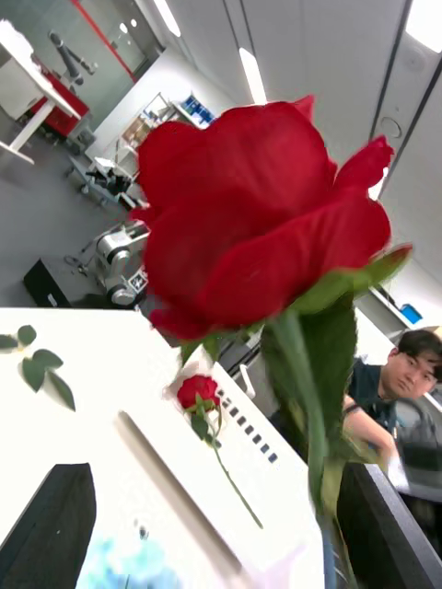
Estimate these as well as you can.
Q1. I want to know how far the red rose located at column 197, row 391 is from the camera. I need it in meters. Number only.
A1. 0.75

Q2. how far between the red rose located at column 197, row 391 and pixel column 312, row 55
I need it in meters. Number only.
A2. 3.92

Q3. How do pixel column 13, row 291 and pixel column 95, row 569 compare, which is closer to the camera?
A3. pixel column 95, row 569

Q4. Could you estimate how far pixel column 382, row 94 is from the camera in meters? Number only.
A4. 3.18

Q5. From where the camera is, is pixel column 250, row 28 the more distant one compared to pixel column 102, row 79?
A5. No.

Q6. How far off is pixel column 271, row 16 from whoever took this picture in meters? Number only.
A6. 3.56

